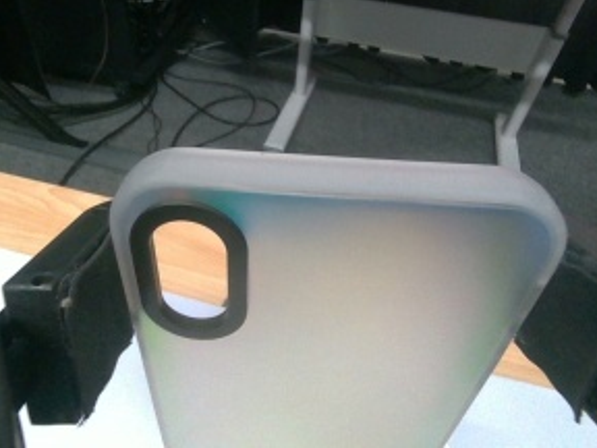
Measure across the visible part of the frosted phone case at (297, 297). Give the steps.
Physical span ≈ 6.7 cm
Opposite edges: (127, 297), (537, 297)
Apparent span = 537 - 127 = 410 px
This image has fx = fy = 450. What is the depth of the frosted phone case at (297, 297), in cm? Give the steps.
Distance = focal length × physical span / apparent span = 450 × 6.7 / 410 = 7.4 cm
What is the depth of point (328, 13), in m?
1.50
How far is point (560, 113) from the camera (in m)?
1.77
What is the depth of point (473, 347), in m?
0.08
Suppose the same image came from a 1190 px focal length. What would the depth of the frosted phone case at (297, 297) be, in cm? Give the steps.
Distance = focal length × physical span / apparent span = 1190 × 6.7 / 410 = 19.4 cm
